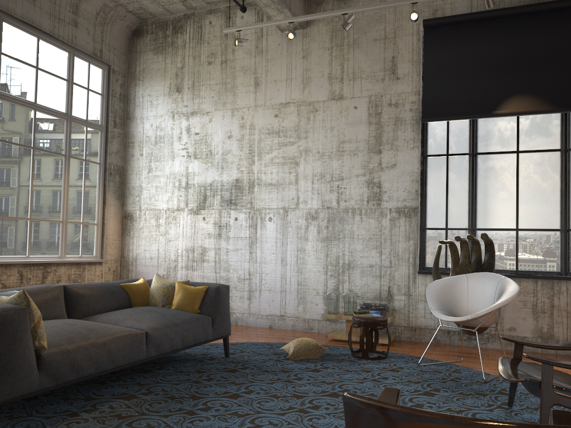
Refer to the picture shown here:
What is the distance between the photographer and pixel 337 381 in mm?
4641

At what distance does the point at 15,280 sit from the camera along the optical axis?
22.5 feet

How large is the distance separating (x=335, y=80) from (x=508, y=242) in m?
3.40

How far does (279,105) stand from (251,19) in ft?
5.13

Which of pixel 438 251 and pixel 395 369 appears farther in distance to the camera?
pixel 438 251

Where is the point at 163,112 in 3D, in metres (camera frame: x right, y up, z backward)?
(-2.14, 2.04, -8.62)

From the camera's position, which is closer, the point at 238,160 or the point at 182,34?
the point at 238,160

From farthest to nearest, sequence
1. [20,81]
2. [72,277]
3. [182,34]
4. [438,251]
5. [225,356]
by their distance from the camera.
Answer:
[182,34] → [72,277] → [20,81] → [438,251] → [225,356]

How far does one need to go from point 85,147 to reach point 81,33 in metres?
1.81

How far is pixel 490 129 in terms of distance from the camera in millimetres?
6724

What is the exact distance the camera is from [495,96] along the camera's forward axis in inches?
260

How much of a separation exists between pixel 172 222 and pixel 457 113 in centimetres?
484

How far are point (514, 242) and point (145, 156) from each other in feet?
20.0

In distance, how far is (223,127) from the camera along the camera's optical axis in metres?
8.16

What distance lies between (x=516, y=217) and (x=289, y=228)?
10.5 ft

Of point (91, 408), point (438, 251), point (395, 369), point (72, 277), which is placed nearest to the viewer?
point (91, 408)

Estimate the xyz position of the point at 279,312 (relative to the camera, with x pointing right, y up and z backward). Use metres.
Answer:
(-0.09, -1.28, -7.64)

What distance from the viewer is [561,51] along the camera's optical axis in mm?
6331

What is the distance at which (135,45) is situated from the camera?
8.92 m

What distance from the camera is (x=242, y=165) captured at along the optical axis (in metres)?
8.00

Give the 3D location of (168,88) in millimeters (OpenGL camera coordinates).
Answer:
(-2045, 2469, -8611)

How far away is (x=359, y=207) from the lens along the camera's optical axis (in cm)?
725

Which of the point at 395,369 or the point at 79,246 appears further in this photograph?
the point at 79,246
